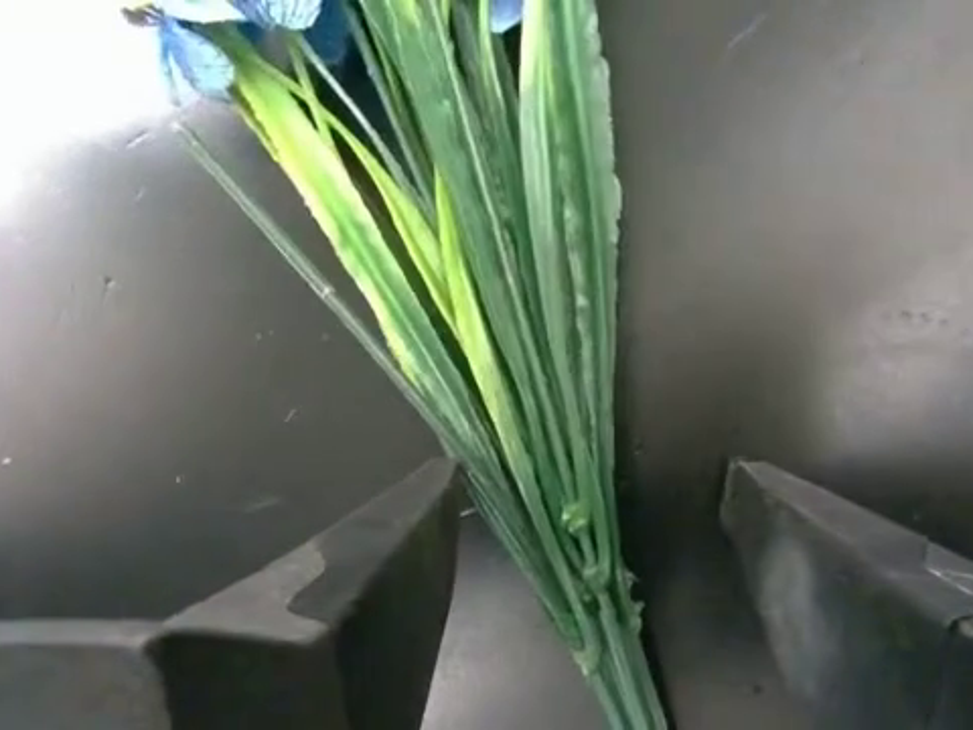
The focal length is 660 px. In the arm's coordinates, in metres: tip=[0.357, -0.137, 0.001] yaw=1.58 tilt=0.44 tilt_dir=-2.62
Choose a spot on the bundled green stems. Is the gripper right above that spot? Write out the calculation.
Bundled green stems: at (524, 439)
Spot straight below the gripper: (599, 485)
Gap right in the picture ≈ -0.012 m
Gap up in the picture ≈ 0.008 m
Picture right, in the arm's axes = (cos(yaw), sin(yaw)) = (cos(1.58), sin(1.58)) = (-0.009, 1.000)
Picture up, in the arm's axes = (-sin(yaw), cos(yaw)) = (-1.000, -0.009)
Move = gap right × picture right + gap up × picture up = -0.012 × (-0.009, 1.000) + 0.008 × (-1.000, -0.009) = (-0.008, -0.012) m
New position = tip + move = (0.357, -0.137) + (-0.008, -0.012) = (0.349, -0.149) m
Length of the move = √((-0.008)² + (-0.012)²) = 0.014 m
Lined up (within 0.02 m)? 0.014 < 0.02, so yes
